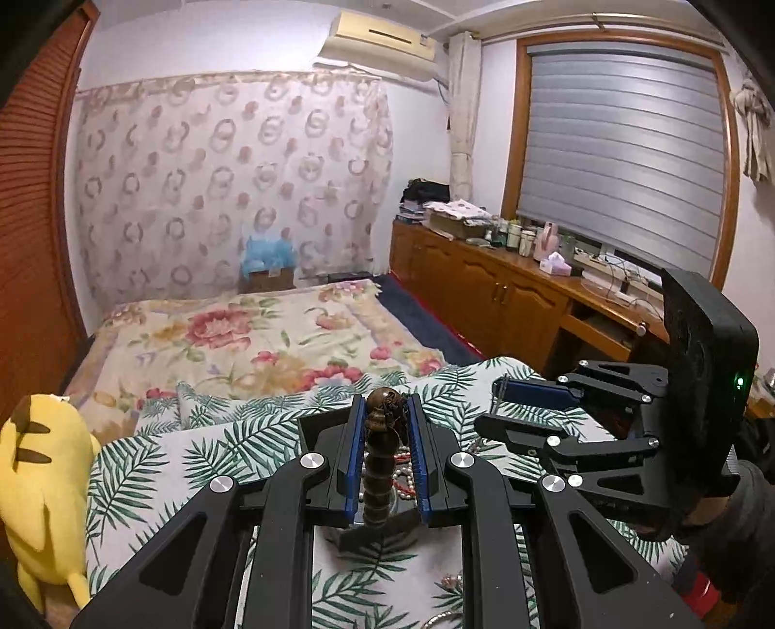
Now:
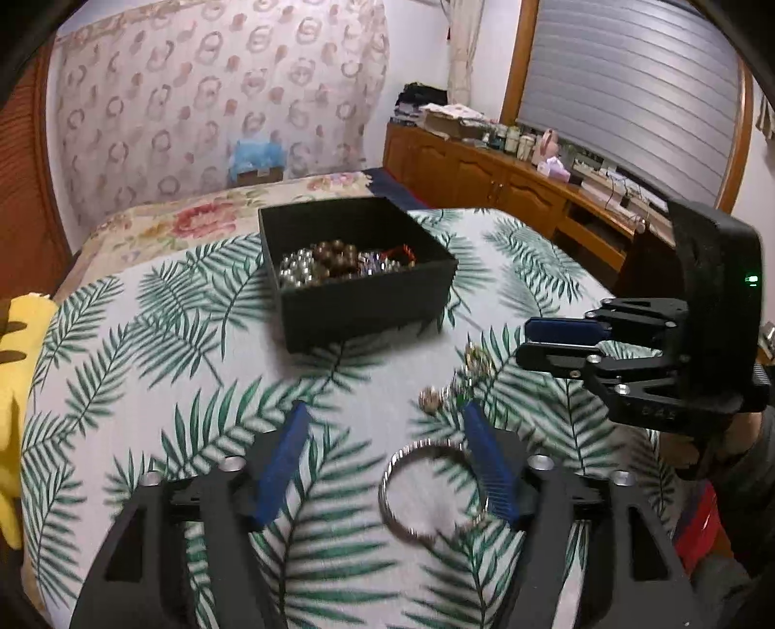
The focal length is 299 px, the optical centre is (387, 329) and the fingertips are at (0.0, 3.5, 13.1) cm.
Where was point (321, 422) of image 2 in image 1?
[372, 604]
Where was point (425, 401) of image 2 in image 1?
[446, 582]
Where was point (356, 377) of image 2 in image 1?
[394, 568]
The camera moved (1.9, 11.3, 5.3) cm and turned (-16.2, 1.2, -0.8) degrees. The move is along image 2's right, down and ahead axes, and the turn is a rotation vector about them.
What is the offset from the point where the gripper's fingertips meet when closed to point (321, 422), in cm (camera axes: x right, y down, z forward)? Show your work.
Match in image 1: (372, 604)
Lens distortion: too large to triangulate
Depth by eye: about 16.7 cm
Right of the camera: about -3.9 cm
Down from the camera: about 5.5 cm
From the fingertips = (right, down, depth) - fingertips = (-3.9, 5.5, 16.7) - (0.0, 3.5, 13.1) = (-3.9, 2.0, 3.6) cm
Between the fingers? no
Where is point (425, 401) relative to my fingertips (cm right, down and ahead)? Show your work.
Match in image 1: (446, 582)
Lens distortion: too large to triangulate
Depth by eye: about 18.3 cm
Right of the camera = (x - centre x) * depth / focal length = (425 - 387) * 18.3 / 299 = 2.3 cm
Down from the camera = (y - centre y) * depth / focal length = (401 - 329) * 18.3 / 299 = 4.4 cm
From the fingertips = (right, down, depth) - fingertips = (2.3, 4.4, 18.3) - (0.0, 3.5, 13.1) = (2.3, 0.9, 5.2) cm
Between the fingers? no
